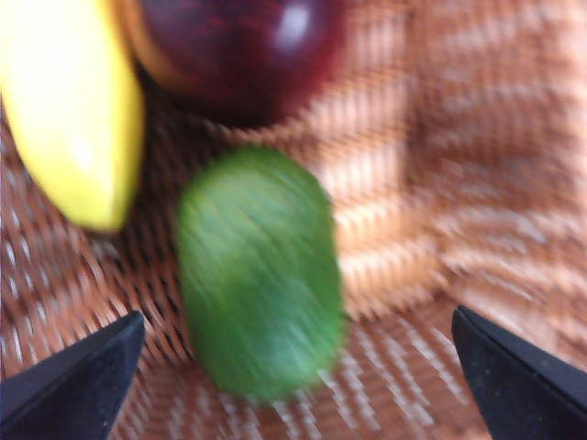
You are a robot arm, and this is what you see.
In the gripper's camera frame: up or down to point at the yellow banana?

Up, as the camera sees it.

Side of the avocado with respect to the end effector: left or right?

I'd say left.

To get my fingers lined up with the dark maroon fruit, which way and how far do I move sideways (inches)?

0.6 inches left, approximately.

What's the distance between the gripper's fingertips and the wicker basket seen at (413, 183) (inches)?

roughly 3.5 inches

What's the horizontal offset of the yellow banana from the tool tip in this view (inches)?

From here, 2.6 inches left.

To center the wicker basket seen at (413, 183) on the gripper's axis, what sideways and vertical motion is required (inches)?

Move 1.9 inches right and 0.9 inches up.

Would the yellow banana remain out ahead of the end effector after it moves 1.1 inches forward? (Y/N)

N

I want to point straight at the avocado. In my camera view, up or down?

The gripper should go up.

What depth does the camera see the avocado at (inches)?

Estimated at 4.7 inches.

